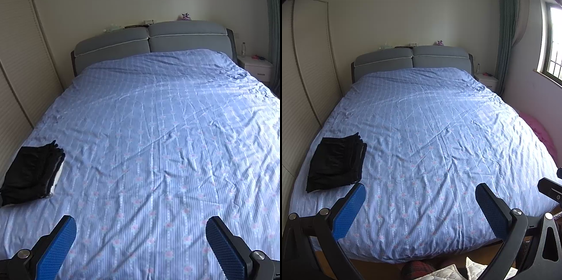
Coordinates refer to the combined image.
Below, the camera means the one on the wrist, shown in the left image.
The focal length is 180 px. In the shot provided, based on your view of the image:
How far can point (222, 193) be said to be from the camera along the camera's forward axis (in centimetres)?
50.7

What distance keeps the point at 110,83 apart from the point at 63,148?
0.767 meters

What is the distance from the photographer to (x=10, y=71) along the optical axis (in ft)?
4.859

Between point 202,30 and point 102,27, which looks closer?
point 202,30

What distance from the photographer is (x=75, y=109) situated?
3.895 feet

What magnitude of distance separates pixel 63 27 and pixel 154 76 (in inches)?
64.79

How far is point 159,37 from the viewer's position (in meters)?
1.742

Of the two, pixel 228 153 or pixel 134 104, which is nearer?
pixel 228 153

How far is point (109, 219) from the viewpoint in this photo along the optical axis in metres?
0.524

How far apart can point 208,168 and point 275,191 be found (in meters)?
0.264

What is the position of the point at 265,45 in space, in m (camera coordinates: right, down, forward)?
(1.645, -1.350, 1.701)

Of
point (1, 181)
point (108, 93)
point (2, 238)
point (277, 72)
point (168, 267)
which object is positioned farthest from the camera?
point (277, 72)

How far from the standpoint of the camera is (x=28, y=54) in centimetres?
174.8

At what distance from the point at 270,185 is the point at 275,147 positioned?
0.208 m

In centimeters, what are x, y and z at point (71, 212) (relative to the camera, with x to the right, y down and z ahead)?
(-24.7, 25.3, 56.8)

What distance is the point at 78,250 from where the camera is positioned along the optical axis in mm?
459

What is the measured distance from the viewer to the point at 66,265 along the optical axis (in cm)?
42.8

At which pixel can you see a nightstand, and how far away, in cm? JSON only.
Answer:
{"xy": [257, 64], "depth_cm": 166.9}
